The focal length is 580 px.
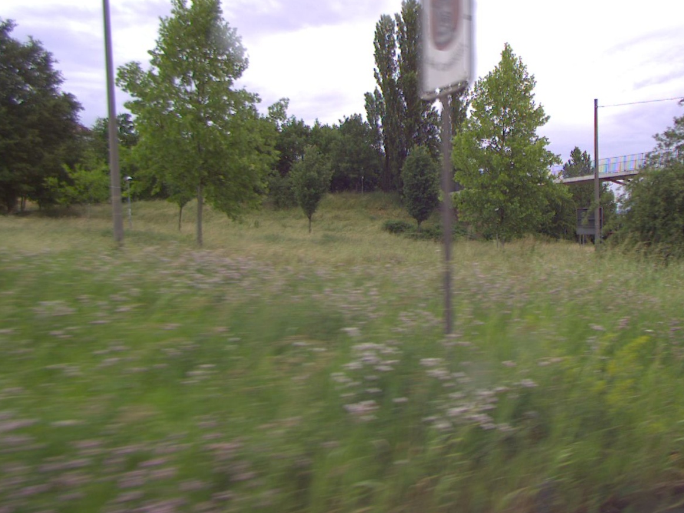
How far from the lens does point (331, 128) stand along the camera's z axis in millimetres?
73197

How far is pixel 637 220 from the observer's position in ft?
38.2

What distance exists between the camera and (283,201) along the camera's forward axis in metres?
61.6

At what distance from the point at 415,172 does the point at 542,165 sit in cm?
1525

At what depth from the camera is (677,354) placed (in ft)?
12.9

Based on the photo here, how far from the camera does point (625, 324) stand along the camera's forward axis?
464cm

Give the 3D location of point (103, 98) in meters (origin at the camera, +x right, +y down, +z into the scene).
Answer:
(-8.71, -5.64, 23.03)

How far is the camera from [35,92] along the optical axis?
156ft

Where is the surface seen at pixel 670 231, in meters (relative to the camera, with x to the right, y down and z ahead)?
(7.05, -0.51, 11.58)

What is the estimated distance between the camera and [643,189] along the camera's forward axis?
13363 millimetres

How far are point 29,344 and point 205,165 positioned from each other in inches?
938

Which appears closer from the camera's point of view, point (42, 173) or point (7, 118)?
point (42, 173)

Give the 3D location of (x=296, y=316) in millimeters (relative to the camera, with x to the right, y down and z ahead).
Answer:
(-289, 386, 3976)

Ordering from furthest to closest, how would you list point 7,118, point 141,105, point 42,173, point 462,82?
point 7,118 > point 42,173 > point 141,105 > point 462,82

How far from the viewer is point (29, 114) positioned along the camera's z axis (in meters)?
47.4

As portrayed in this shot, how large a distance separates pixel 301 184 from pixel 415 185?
10235 mm

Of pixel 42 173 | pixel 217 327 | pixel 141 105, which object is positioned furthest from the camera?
pixel 42 173

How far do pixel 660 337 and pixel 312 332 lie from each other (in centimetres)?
272

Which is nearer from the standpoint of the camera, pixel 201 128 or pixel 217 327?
pixel 217 327

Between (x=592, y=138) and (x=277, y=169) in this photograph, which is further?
(x=277, y=169)

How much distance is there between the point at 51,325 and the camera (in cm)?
441

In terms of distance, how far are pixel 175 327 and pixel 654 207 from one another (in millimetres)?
11366

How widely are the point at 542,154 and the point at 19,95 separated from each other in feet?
128
